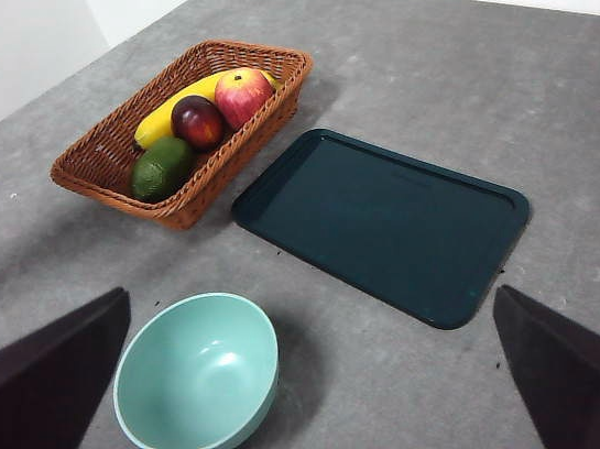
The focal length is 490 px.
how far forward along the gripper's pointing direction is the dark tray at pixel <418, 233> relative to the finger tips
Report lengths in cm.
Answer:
Looks like 31.3 cm.
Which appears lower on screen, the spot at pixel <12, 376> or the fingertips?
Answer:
The spot at pixel <12, 376> is lower in the frame.
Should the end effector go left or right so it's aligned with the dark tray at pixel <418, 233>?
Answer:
I'm going with right.
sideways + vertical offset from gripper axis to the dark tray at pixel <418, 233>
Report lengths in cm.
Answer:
Shift 10.1 cm right and 14.1 cm down.
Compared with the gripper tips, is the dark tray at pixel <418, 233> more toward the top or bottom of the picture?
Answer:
The dark tray at pixel <418, 233> is nearer the top of the picture than the gripper tips.
